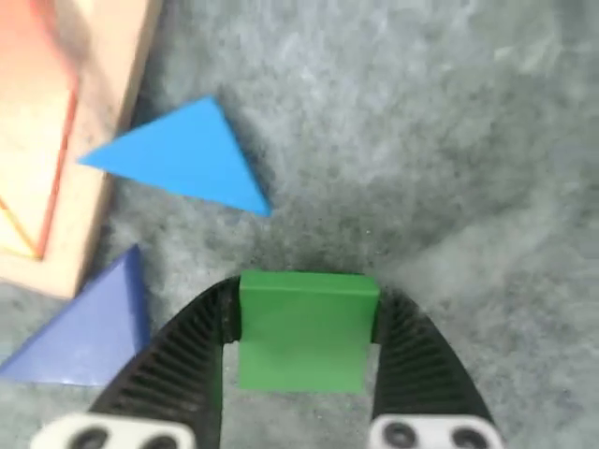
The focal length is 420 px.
Does the camera see the point at <158, 359> at a greater distance than the point at <402, 114>? (Y/N)
N.
Does the camera see the point at <452, 273> at a greater distance than the point at <161, 50>? (Y/N)
Y.
Does the camera see the point at <177, 178> at a greater distance than the point at <408, 392>? (Y/N)
Y.
how far apart the point at <158, 359> and the point at <402, 114>
Reply in plain English.
I get 8.5 cm.
How much distance separates the camera from the point at <455, 118>? Reply in plain English.
Approximately 11.3 cm.
